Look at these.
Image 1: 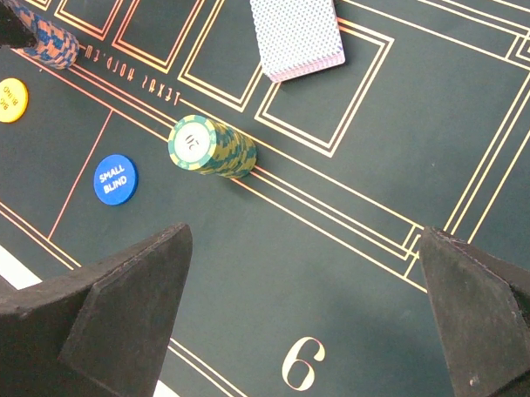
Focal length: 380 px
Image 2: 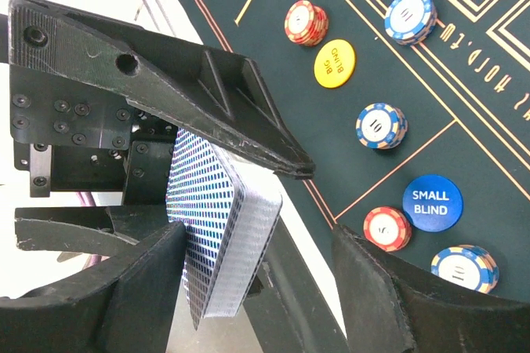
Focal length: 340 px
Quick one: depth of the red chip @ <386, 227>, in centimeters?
30.4
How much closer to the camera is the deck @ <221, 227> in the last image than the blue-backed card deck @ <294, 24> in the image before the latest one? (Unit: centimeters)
17.9
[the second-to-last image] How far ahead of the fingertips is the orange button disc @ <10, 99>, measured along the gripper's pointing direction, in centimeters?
25.8
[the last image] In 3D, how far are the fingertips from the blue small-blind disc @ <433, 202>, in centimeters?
20.0
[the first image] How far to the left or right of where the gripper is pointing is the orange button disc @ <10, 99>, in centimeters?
left by 32.7
